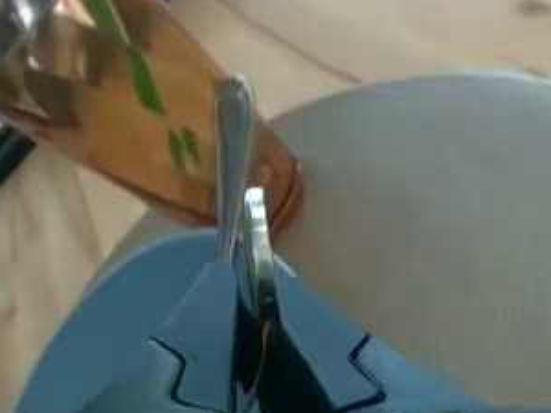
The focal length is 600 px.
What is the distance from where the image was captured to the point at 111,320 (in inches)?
9.72

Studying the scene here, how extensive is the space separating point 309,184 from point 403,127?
5.4 cm

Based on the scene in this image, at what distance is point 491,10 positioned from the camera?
11.77 inches

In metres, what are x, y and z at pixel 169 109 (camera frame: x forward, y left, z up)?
(0.240, 0.043, 0.040)

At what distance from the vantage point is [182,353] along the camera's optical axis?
7.0 cm

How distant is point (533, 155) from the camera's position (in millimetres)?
243

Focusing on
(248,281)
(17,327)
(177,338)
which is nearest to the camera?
(177,338)

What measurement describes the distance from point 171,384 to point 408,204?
0.214 m

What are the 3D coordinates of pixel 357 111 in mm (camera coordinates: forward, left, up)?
(319, -41, 50)

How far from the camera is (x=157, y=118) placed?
0.238 meters

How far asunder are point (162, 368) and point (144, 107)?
7.06 inches

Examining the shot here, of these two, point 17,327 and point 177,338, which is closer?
point 177,338

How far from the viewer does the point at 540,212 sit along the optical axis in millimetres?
229

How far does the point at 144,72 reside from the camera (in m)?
0.227

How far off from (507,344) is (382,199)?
0.288 feet

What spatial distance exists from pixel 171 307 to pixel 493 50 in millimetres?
185

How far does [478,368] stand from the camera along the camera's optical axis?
0.212 metres

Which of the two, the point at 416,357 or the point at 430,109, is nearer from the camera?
the point at 416,357

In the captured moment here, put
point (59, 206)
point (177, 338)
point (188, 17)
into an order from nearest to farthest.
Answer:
point (177, 338) < point (59, 206) < point (188, 17)

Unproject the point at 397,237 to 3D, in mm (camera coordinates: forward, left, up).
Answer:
(261, -50, -13)

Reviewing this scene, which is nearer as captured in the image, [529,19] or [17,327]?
[529,19]

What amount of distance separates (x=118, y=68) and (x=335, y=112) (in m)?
0.142

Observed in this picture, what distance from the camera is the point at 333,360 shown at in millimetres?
72
